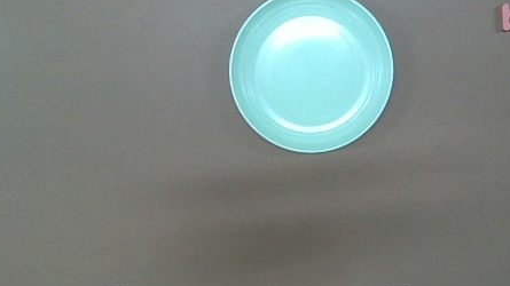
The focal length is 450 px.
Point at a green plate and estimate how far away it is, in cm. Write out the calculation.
Position in the image: (311, 72)
Opposite edges: (253, 128), (369, 12)
Size in the image = √((369 - 253)² + (128 - 12)²) = 164 px
Real size ≈ 19.7 cm
Depth = focal length × real size / size in the image = 450 × 19.7 / 164 = 54.1 cm
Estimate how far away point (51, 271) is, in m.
0.60
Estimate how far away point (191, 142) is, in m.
0.57
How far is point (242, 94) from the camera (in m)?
0.54
